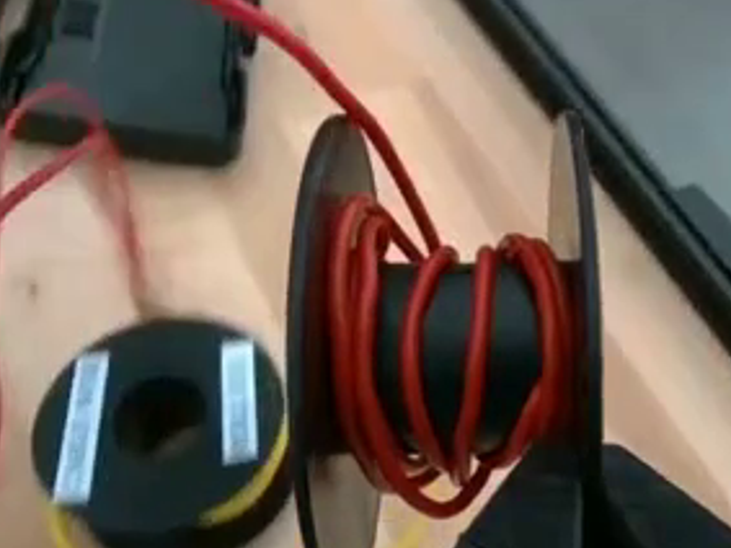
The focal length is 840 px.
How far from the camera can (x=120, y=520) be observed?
22.6 centimetres

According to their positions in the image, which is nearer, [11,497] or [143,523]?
[143,523]

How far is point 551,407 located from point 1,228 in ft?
0.870

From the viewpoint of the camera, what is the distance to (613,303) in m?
0.361

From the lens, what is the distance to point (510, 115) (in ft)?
1.411

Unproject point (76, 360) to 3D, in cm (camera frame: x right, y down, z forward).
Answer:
(-8.1, 2.5, 25.4)

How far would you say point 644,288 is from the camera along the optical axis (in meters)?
0.372

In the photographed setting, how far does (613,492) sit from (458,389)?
0.108ft

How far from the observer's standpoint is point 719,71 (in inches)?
79.51

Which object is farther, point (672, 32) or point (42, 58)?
point (672, 32)

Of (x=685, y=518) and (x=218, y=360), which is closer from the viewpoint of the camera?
(x=685, y=518)

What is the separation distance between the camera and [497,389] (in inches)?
4.36

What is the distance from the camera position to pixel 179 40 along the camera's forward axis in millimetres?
400

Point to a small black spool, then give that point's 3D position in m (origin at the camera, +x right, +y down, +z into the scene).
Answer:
[448, 352], at (0.011, 0.011, 0.112)

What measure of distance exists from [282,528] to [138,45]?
0.229 metres

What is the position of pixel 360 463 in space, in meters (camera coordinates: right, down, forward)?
(0.000, 0.026, 0.117)

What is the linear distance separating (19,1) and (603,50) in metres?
1.759

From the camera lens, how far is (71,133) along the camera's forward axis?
347 mm
